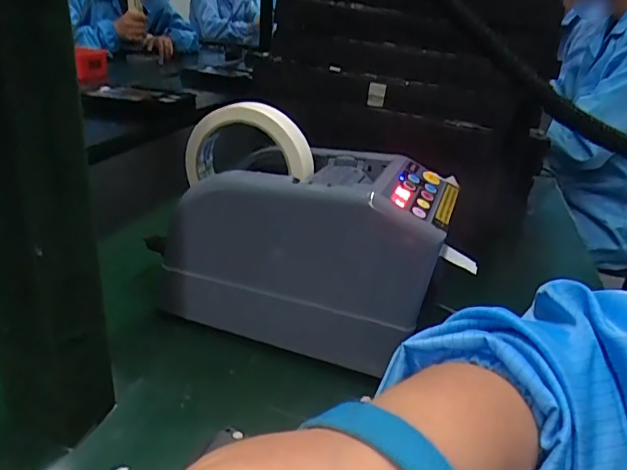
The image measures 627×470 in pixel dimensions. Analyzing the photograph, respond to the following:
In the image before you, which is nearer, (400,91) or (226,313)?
(226,313)

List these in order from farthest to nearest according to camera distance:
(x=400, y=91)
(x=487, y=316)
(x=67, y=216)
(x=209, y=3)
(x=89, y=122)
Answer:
(x=209, y=3) → (x=89, y=122) → (x=400, y=91) → (x=487, y=316) → (x=67, y=216)

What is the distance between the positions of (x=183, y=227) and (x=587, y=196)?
41.39 inches

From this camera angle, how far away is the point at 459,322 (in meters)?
0.274

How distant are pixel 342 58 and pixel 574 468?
1.195 feet

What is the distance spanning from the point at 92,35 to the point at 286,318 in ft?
5.046

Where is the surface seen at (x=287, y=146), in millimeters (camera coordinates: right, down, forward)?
(-18, -62, 350)

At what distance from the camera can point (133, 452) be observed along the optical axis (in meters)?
0.282

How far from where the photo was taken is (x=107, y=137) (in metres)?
1.201

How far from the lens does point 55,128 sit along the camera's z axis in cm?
22.0

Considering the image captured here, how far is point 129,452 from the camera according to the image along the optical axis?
0.926ft

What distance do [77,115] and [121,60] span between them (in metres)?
1.592

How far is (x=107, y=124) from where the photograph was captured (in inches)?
46.50

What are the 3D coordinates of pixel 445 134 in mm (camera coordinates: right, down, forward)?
(122, -93, 461)

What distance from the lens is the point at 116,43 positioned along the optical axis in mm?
1592

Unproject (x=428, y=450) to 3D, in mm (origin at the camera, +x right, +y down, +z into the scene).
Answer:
(38, 72, 166)

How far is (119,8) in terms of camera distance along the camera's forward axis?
5.376 feet

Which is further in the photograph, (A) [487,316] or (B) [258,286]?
(B) [258,286]

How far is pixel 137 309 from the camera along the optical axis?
421 mm

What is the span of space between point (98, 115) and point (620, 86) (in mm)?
1141

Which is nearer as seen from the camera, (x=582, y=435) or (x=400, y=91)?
(x=582, y=435)

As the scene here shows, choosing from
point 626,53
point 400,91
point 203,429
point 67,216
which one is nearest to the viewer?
point 67,216

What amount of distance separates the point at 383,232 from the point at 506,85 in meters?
0.371
